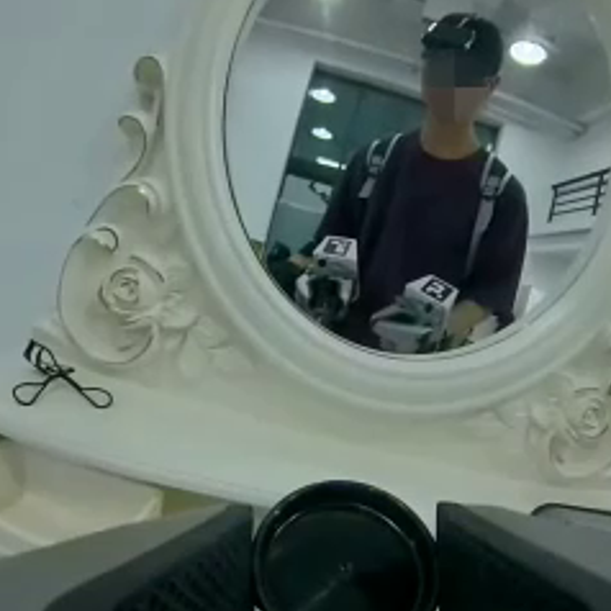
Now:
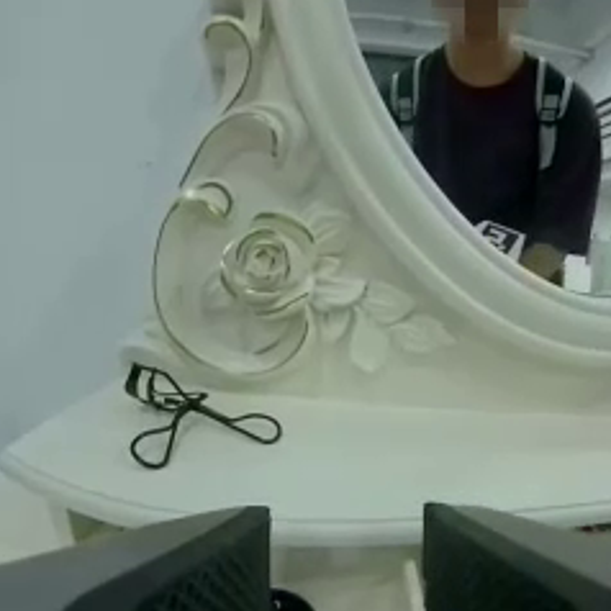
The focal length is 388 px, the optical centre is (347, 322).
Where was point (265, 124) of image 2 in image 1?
[144, 196]
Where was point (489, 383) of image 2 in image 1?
[278, 405]
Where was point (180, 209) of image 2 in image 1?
[84, 241]
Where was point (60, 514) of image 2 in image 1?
out of view
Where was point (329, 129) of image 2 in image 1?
[184, 207]
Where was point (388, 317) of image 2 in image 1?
[208, 342]
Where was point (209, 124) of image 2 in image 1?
[112, 186]
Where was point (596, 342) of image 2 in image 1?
[363, 391]
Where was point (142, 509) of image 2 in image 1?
[16, 428]
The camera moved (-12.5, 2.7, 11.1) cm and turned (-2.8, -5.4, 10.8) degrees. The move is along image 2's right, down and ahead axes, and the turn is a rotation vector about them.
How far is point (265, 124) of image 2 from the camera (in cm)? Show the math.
Same point in image 1: (144, 196)
Lens distortion: too large to triangulate
Depth: about 23.5 cm
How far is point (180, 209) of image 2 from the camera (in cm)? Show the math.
Same point in image 1: (84, 241)
Lens distortion: too large to triangulate
Depth: about 24.7 cm
